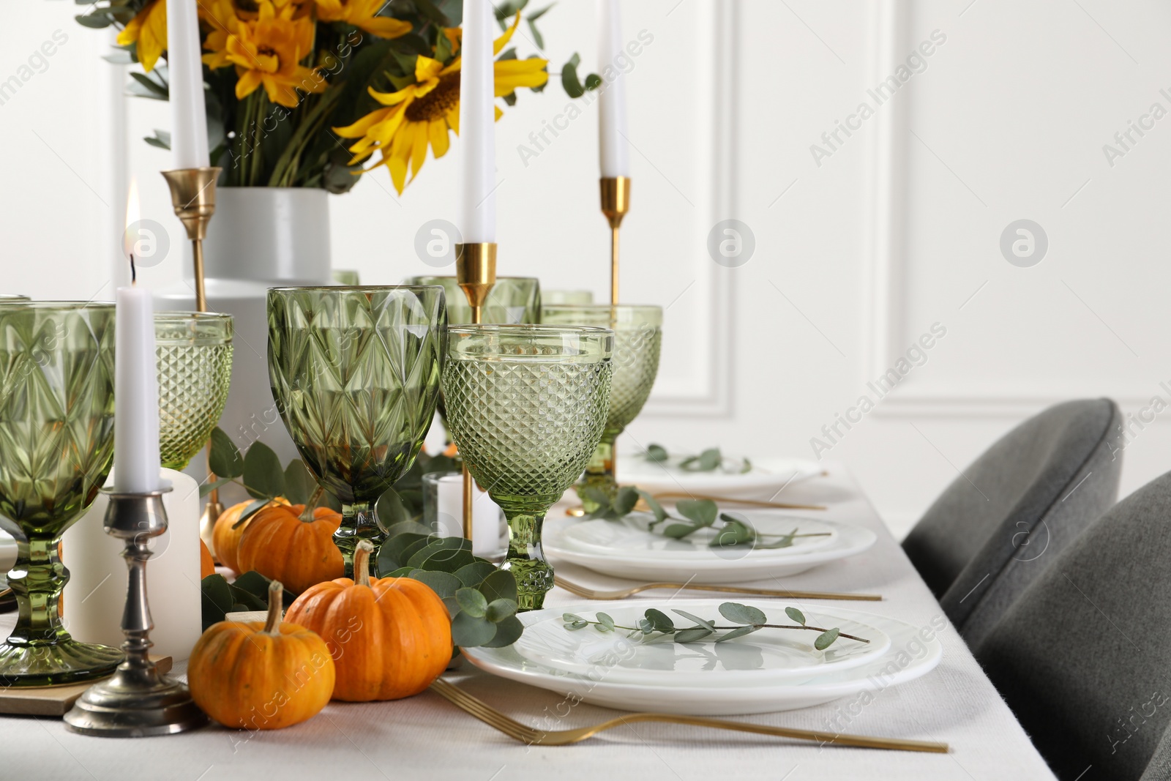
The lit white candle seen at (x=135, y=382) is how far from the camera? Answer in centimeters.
77.6 cm
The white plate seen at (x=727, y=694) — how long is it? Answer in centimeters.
21.7 cm
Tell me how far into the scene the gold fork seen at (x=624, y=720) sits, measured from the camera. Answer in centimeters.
79.7 cm
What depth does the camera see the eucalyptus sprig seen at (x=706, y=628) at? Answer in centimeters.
89.3 cm
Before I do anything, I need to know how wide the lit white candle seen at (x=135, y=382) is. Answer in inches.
0.7 in
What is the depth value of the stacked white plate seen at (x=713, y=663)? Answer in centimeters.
86.0 cm
